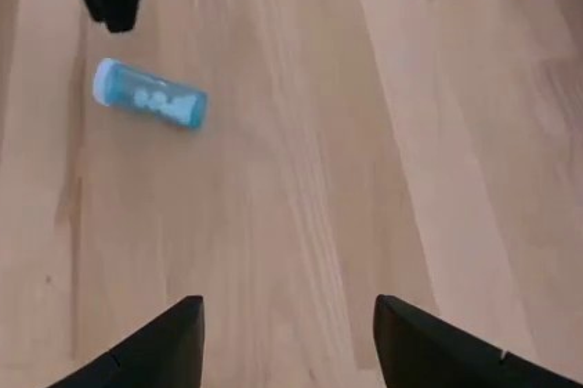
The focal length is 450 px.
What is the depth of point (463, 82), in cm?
28.7
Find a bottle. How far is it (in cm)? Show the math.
Pixel: (127, 89)
Endpoints: (94, 77), (203, 116)
Apparent size = √((203 − 94)² + (116 − 77)²) = 116 px
Physical size ≈ 6.8 cm
Distance = focal length × physical size / apparent size = 450 × 6.8 / 116 = 26.4 cm
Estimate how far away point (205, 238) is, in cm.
24.5
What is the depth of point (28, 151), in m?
0.262
